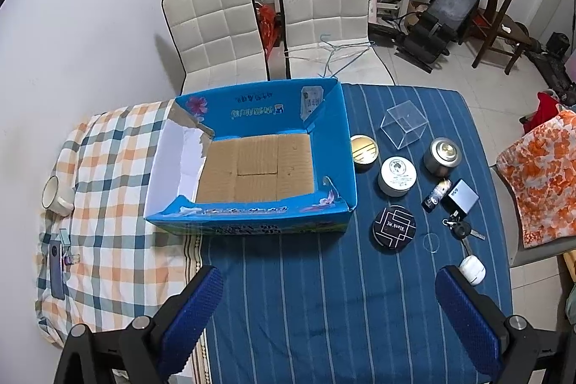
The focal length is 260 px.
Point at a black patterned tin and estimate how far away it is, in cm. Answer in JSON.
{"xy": [394, 229], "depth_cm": 45.8}
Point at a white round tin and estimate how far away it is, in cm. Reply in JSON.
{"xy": [397, 173], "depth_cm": 48.9}
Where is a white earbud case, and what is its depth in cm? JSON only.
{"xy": [473, 271], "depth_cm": 43.2}
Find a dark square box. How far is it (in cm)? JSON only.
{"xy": [461, 197], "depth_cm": 48.3}
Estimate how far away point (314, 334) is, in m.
0.407
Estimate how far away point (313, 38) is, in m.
1.142
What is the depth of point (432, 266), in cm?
45.8
